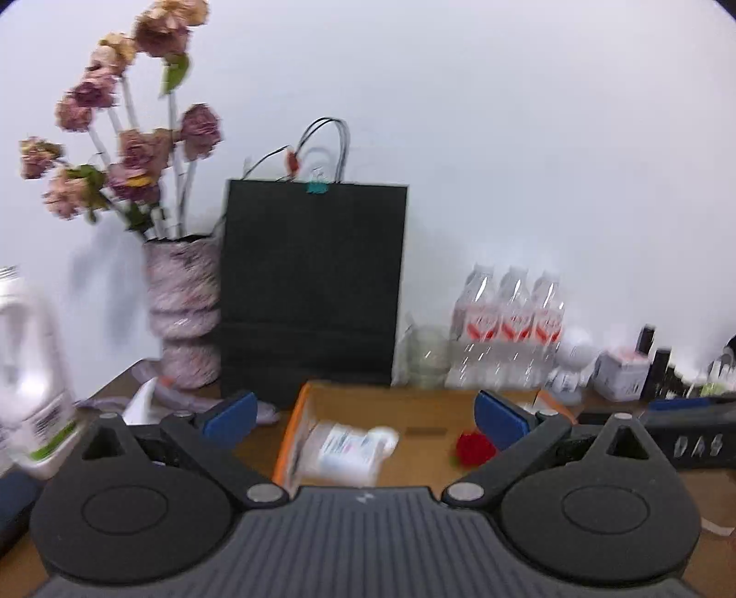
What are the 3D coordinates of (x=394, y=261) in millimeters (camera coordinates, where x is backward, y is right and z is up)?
(-434, 34, 60)

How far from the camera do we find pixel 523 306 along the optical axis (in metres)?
0.52

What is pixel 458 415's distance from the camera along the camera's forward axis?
41.7cm

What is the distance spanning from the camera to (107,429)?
7.1 centimetres

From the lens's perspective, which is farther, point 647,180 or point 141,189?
point 647,180

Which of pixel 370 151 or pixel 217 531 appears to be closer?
pixel 217 531

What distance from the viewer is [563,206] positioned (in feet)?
1.66

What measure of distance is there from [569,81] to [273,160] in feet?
1.76

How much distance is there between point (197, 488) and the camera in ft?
0.18

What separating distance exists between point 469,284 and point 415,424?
239mm

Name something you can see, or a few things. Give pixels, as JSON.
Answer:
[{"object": "white jug", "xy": [32, 382]}]

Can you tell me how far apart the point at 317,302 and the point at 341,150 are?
0.800 ft

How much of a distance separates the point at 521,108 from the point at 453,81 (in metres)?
0.12

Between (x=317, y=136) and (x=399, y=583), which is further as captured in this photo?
(x=317, y=136)

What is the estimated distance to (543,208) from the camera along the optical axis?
50.9cm

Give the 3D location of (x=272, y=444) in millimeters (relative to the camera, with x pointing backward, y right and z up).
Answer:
(-393, -119, -168)

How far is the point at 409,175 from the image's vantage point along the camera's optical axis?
1.656 feet

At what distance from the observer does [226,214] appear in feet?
1.37
